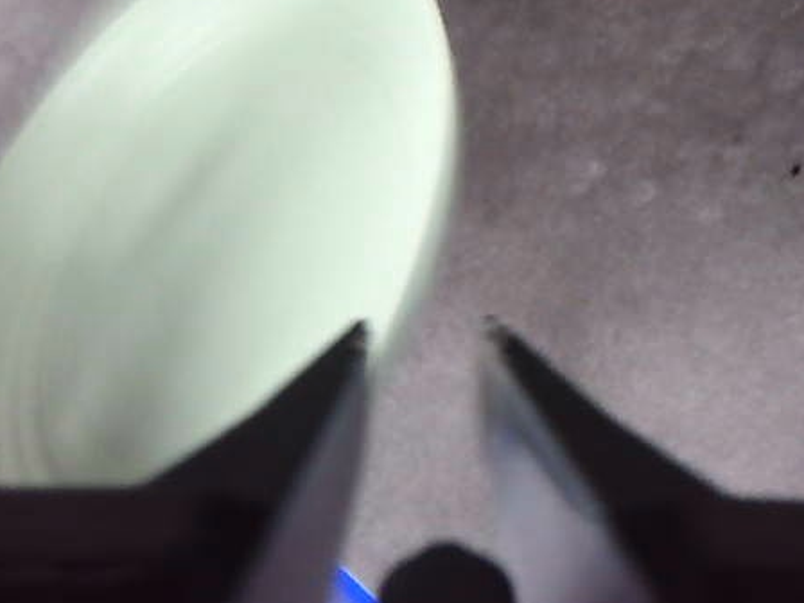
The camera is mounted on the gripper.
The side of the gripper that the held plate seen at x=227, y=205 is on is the left.
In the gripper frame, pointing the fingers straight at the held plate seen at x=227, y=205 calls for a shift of 6.7 cm left and 2.9 cm down.
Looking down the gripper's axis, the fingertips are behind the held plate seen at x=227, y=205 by 12.5 cm.
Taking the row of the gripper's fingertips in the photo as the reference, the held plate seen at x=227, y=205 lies above it.
